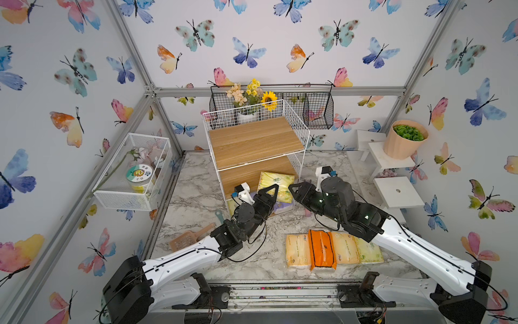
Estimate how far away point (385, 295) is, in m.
0.599
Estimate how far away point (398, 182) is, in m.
0.892
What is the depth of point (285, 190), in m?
0.695
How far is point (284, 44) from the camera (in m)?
0.825
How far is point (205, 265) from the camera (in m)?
0.532
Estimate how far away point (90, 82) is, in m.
0.659
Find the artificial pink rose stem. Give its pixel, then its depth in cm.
(154, 155), 80.0 cm
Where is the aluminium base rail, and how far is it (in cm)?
(323, 298), 75.9 cm
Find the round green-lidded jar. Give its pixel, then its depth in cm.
(139, 175), 65.9 cm
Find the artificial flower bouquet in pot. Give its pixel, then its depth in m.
(248, 99), 0.867 m
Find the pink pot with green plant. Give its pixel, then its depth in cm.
(404, 139), 79.0 cm
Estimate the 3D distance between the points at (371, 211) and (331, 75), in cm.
68.4
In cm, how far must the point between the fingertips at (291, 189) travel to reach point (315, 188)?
10.6
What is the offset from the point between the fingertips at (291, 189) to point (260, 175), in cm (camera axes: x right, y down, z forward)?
-10.7, -4.6, 3.8
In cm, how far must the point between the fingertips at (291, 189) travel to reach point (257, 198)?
13.1
